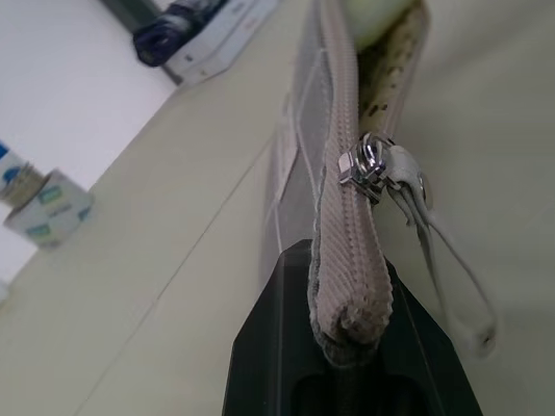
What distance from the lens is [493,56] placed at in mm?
207

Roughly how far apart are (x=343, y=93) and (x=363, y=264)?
41 millimetres

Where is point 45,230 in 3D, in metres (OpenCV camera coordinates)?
(-0.281, 0.028, 0.503)

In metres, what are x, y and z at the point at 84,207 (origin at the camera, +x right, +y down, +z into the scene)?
(-0.239, 0.000, 0.518)

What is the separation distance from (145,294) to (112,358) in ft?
0.153

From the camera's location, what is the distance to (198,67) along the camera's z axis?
58.0 centimetres

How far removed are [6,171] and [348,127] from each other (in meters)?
0.513

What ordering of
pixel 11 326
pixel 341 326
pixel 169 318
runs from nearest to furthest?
pixel 341 326 < pixel 169 318 < pixel 11 326

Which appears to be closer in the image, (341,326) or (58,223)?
(341,326)

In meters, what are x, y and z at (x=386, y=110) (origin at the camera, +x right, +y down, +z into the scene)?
(0.025, -0.022, 0.094)

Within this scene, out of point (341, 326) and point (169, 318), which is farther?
point (169, 318)

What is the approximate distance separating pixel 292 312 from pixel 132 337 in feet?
0.746

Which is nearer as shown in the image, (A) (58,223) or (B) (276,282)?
(B) (276,282)

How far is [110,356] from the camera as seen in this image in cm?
26.3

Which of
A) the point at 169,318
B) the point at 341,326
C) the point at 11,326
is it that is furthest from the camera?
the point at 11,326

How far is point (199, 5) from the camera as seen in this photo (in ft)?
1.886

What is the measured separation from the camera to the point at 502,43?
0.210 m

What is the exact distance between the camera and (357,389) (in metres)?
0.061

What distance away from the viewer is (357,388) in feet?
0.199

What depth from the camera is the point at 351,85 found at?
8.7cm

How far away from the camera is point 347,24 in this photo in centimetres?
10.6

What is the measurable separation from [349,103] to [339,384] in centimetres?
5.3

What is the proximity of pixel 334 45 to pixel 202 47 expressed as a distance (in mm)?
498
